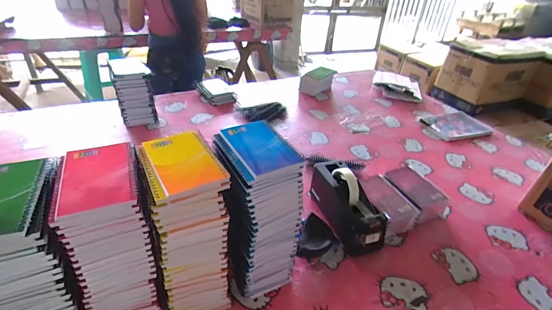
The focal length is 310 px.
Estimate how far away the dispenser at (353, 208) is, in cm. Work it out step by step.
Endpoints: (320, 162), (376, 251)
Actual size ≈ 22.8 cm
Size in pixels = √((376 − 320)² + (251 − 162)²) = 105 px
Distance = focal length × actual size ÷ size in pixels = 310 × 22.8 ÷ 105 = 67.3 cm
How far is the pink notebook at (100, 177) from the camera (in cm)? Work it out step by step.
Endpoints: (58, 191), (136, 191)
Actual size ≈ 10.0 cm
Size in pixels = 136 − 58 = 78 px
Distance = focal length × actual size ÷ size in pixels = 310 × 10.0 ÷ 78 = 39.7 cm
